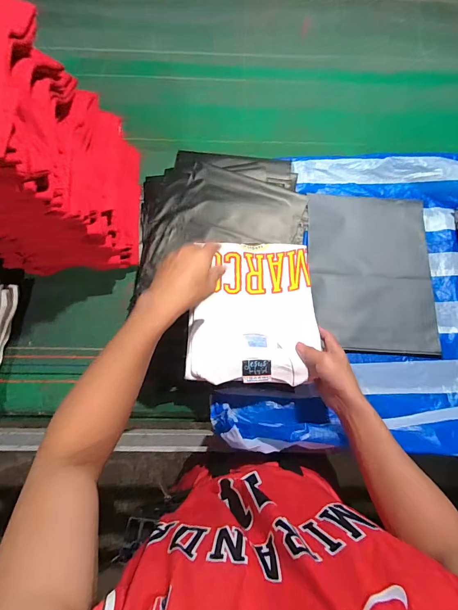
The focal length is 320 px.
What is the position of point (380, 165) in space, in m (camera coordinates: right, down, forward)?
(0.332, -0.306, 0.710)

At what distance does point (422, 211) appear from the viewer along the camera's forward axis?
718 mm

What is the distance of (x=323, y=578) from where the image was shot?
0.263 metres

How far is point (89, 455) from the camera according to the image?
0.372 metres

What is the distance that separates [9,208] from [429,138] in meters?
0.868

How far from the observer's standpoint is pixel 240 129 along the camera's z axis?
799 millimetres

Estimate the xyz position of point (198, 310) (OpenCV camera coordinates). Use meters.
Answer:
(-0.056, 0.011, 0.597)

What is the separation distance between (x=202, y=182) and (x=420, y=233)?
48.5cm

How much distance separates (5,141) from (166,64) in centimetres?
61.1

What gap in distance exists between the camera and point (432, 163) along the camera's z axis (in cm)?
69.6

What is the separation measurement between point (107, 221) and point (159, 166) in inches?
11.33

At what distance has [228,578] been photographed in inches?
10.45

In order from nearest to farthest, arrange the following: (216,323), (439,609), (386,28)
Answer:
(439,609) → (216,323) → (386,28)

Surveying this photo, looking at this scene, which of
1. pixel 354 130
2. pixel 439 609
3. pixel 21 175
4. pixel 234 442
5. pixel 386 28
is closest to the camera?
pixel 439 609

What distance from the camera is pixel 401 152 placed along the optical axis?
74.6 centimetres

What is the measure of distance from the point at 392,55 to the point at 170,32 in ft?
1.900

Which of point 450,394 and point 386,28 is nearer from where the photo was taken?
point 450,394

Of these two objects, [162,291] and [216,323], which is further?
[216,323]

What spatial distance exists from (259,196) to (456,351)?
0.501 metres

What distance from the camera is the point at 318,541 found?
12.43 inches

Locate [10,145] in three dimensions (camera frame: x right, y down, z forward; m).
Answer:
(-0.224, -0.163, 0.332)

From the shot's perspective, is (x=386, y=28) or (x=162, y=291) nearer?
(x=162, y=291)

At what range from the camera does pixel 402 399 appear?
2.013 ft
